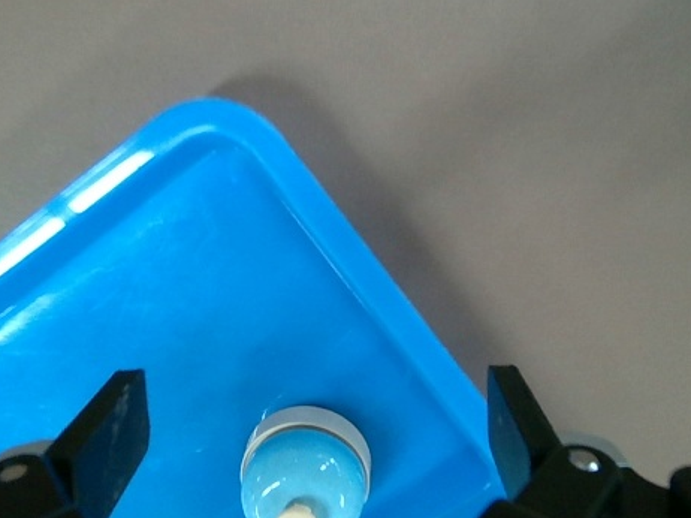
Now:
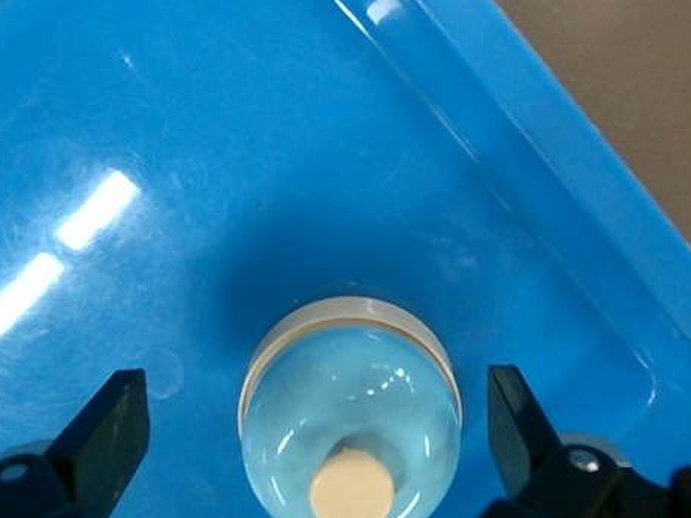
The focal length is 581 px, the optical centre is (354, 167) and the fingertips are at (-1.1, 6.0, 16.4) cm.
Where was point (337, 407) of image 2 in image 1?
[294, 479]
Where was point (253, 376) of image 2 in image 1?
[250, 451]
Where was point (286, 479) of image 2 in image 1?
[263, 516]
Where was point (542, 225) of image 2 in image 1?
[428, 381]
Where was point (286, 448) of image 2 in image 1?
[264, 499]
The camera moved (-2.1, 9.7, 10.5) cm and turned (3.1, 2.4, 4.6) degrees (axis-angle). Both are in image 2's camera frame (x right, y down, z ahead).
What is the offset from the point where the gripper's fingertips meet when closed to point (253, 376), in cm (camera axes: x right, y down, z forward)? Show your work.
Same point in image 1: (250, 451)
Lens distortion: small
Corrected for the turn = (250, 451) rotated by (-3.1, -2.4, -4.6) degrees = (247, 502)
Shift in y = 502 - 376 = 126 px
Pixels from centre = 502 - 167 = 335 px
Depth = (focal length × move down - pixels from centre × move ahead) / shift = (581 × 9.7 - 335 × 10.5) / 126 = (5635.7 - 3517.5) / 126 = 2118.2 / 126 = 16.8 cm
Right of the camera = (x - centre x) × depth / focal length = (253 - 354) × 16.8 / 581 = -2.9 cm
Down from the camera = (y - centre y) × depth / focal length = (376 - 167) × 16.8 / 581 = 6.0 cm
Offset = (right, down, depth) - fingertips = (-2.9, 6.0, 16.8) - (-1.1, 6.0, 16.4) = (-1.8, 0.0, 0.4) cm
Between the fingers? yes
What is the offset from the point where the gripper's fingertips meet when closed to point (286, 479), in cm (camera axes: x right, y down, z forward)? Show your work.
Same point in image 1: (263, 516)
Lens distortion: too large to triangulate
Estimated depth ≈ 14.5 cm
Right of the camera = (x - centre x) × depth / focal length = (286 - 354) × 14.5 / 581 = -1.7 cm
Down from the camera = (y - centre y) × depth / focal length = (479 - 167) × 14.5 / 581 = 7.8 cm
Offset = (right, down, depth) - fingertips = (-1.7, 7.8, 14.5) - (-1.1, 6.0, 16.4) = (-0.6, 1.8, -1.9) cm
Between the fingers? maybe
